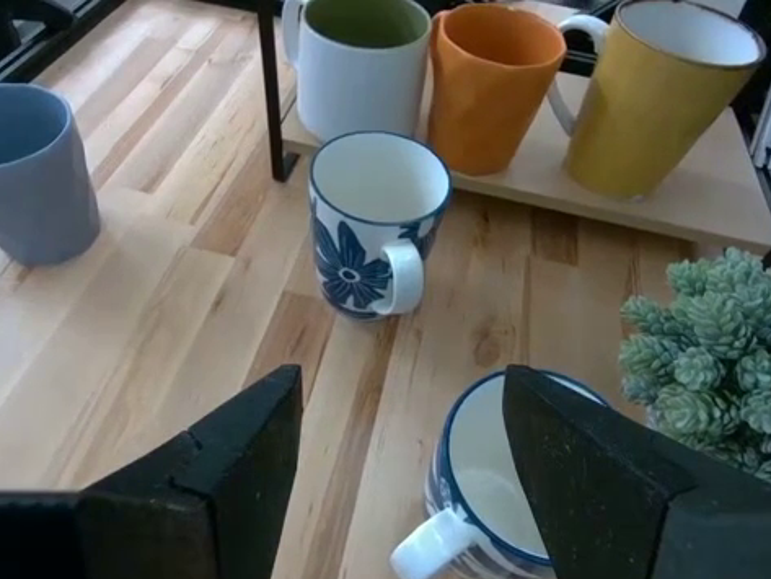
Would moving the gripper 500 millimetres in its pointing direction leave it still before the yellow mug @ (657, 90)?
No
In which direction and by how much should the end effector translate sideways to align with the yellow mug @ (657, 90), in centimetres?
Right by 17.5 centimetres
